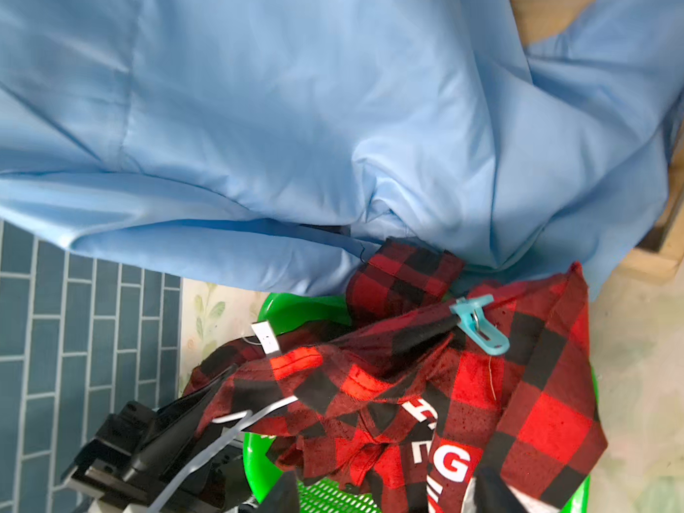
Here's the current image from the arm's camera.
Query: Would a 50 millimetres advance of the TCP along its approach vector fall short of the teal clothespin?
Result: Yes
